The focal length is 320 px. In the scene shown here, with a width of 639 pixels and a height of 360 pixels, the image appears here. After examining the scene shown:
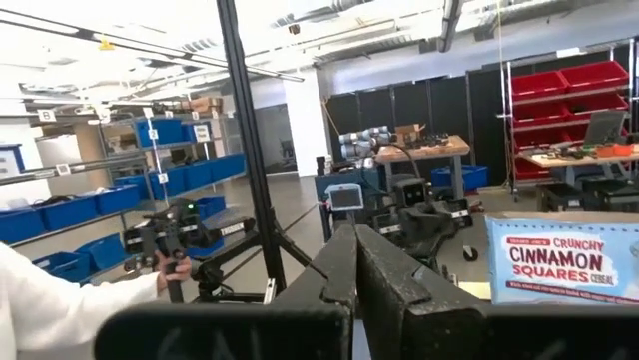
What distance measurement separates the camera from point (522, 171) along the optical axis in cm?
370.5

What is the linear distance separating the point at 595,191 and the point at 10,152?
15.037 ft

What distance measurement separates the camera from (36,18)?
2413 millimetres

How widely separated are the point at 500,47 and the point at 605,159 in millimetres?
2816

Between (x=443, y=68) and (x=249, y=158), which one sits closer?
(x=249, y=158)

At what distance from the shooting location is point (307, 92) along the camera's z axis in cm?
523.3

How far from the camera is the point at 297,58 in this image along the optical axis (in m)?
5.136

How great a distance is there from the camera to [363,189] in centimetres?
290.1

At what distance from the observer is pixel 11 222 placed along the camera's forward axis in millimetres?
2503

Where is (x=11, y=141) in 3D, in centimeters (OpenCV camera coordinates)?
(-246.8, -32.4, 254.4)

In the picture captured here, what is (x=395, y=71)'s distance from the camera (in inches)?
198.54

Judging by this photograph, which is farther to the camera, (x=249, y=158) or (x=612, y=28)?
(x=612, y=28)

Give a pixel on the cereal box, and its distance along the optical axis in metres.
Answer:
(564, 262), 0.466 metres

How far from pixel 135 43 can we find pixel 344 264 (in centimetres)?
395.2

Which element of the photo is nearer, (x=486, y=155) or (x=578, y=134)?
(x=578, y=134)

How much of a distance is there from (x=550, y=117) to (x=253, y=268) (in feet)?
12.150

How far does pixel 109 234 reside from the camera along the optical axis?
3.396 meters

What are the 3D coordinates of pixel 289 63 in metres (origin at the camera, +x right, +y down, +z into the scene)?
(-0.503, -1.898, 5.147)
